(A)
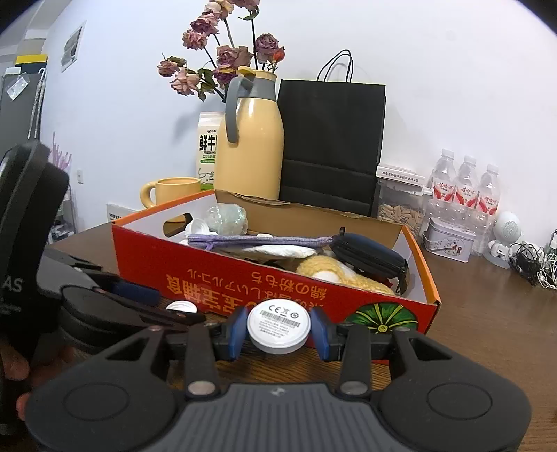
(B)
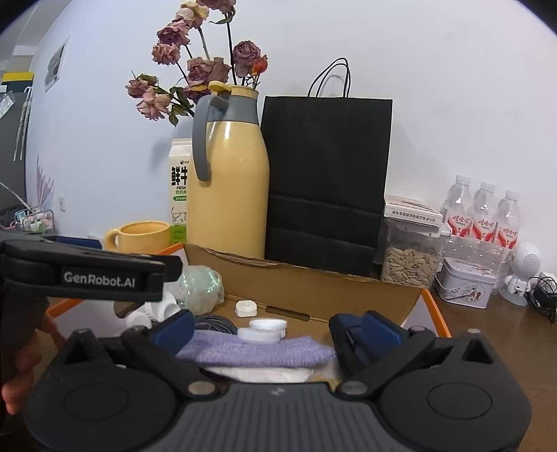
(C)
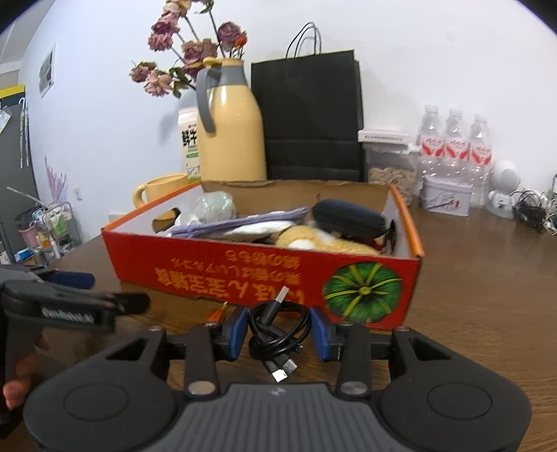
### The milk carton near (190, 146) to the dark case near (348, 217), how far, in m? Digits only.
0.502

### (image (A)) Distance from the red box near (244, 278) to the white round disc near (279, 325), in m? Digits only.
0.070

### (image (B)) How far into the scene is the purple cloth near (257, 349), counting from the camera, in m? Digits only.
0.172

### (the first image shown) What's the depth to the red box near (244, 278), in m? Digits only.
0.202

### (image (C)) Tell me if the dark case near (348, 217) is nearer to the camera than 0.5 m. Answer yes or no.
Yes.

